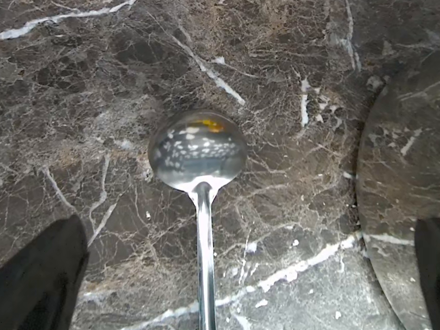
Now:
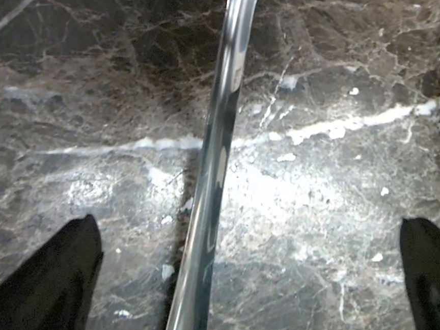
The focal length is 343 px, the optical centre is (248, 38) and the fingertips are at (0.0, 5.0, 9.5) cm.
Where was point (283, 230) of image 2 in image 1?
out of view
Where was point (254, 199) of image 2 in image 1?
out of view
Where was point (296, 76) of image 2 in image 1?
[255, 241]
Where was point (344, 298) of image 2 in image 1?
out of view
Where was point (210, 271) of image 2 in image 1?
out of view
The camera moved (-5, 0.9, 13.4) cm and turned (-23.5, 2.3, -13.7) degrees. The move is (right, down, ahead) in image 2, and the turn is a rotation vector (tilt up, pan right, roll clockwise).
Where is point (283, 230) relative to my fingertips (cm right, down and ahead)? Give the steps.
Match in image 1: out of view, so can't triangulate
Depth by eye ≈ 16.8 cm
Right of the camera ≈ 1.7 cm
Down from the camera ≈ 8.8 cm
Offset = (right, down, depth) - fingertips = (1.7, 8.8, 16.8) - (0.0, 5.0, 9.5) = (1.7, 3.8, 7.3) cm
Between the fingers? no
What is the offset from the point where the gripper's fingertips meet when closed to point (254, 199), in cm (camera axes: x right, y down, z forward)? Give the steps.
Match in image 1: out of view, so can't triangulate
Depth by eye ≈ 16.3 cm
Right of the camera ≈ 0.3 cm
Down from the camera ≈ 7.2 cm
Offset = (right, down, depth) - fingertips = (0.3, 7.2, 16.3) - (0.0, 5.0, 9.5) = (0.3, 2.2, 6.8) cm
Between the fingers? no
